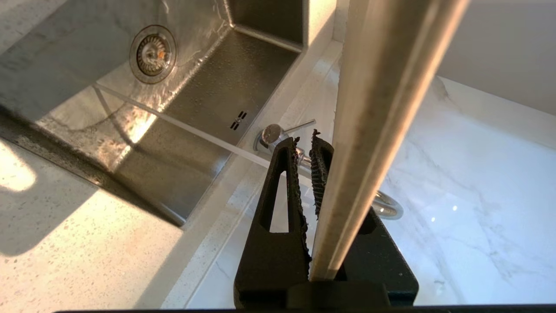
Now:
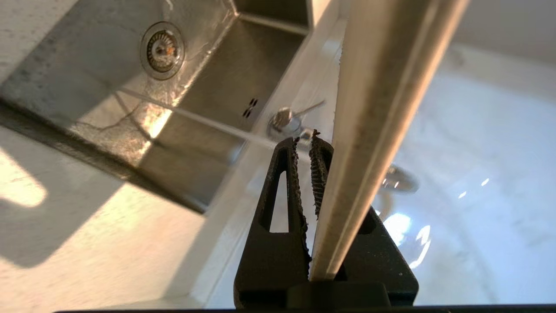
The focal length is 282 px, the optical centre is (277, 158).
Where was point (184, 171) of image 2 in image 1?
[164, 180]
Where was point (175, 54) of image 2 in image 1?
[166, 59]
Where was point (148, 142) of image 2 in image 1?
[128, 147]
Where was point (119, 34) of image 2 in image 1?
[109, 32]
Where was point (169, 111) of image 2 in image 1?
[154, 116]
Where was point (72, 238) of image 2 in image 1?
[35, 250]
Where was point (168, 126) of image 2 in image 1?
[152, 132]
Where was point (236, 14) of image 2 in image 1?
[231, 26]
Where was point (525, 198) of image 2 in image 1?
[500, 229]
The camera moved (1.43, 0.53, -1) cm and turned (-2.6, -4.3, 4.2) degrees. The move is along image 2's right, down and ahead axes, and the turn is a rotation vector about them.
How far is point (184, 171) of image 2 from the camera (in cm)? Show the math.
Match in image 1: (164, 180)
Lens distortion: small
Corrected for the turn = (164, 180) rotated by (2.6, 4.3, -4.2) degrees = (190, 174)
Disparity in x = 190 - 184 = 6 px, too small to triangulate
Depth ≈ 55.7 cm
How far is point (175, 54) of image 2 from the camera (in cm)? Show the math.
Match in image 1: (166, 59)
Lens distortion: small
Corrected for the turn = (166, 59) rotated by (2.6, 4.3, -4.2) degrees = (181, 55)
Disparity in x = 181 - 175 = 6 px, too small to triangulate
Depth ≈ 55.6 cm
